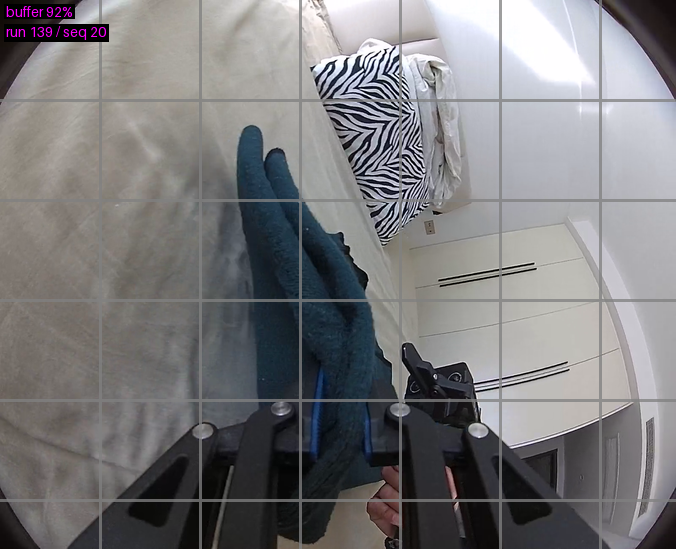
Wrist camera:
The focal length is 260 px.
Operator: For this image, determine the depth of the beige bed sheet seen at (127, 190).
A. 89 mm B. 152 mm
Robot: A. 89 mm
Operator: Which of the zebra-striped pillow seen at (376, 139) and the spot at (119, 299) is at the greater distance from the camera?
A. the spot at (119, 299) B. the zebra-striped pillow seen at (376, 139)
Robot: B. the zebra-striped pillow seen at (376, 139)
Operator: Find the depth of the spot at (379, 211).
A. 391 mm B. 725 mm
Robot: B. 725 mm
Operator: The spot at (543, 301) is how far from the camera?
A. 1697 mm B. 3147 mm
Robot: A. 1697 mm
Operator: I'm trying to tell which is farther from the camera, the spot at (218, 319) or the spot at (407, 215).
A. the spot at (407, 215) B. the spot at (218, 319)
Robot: A. the spot at (407, 215)
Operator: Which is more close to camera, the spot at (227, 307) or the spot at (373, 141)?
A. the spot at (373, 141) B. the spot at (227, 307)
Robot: B. the spot at (227, 307)
